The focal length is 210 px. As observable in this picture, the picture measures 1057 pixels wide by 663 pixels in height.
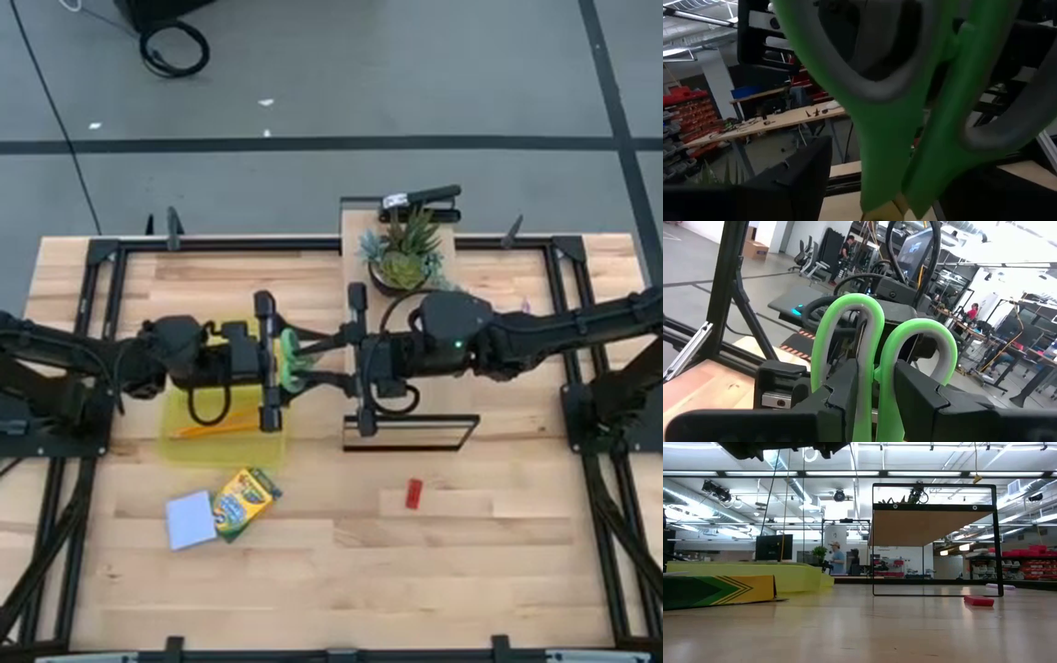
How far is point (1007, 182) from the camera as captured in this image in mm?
60

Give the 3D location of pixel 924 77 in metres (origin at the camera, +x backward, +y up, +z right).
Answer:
(-0.052, 0.008, 0.016)

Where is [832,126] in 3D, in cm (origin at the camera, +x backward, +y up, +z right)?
(-259.6, -18.8, -34.3)

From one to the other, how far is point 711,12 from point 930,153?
17.570 feet

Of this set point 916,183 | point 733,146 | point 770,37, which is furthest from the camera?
point 733,146

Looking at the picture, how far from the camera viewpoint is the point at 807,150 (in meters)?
0.087

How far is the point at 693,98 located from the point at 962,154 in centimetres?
489.7

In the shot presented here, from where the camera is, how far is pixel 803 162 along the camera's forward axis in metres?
0.074

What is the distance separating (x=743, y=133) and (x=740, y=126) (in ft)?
1.290

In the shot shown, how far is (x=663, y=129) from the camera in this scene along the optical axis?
3.364 m

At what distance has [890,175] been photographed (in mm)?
67

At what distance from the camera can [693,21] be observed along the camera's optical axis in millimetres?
4205

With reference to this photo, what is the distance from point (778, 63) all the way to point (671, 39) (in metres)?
5.721

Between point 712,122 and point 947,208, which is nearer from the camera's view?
point 947,208

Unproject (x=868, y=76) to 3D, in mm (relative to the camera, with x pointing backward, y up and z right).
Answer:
(-59, 10, 2)

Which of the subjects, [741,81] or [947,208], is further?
[741,81]

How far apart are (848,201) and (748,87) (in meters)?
4.479

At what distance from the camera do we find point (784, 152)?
11.326 feet

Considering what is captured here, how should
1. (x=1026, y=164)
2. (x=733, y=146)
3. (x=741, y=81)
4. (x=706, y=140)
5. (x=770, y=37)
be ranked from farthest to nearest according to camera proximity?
(x=741, y=81), (x=733, y=146), (x=706, y=140), (x=1026, y=164), (x=770, y=37)

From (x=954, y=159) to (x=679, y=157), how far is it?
15.063ft

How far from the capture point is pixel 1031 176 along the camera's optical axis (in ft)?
1.600

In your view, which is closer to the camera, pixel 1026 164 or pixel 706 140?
pixel 1026 164

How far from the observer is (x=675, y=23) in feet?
13.602
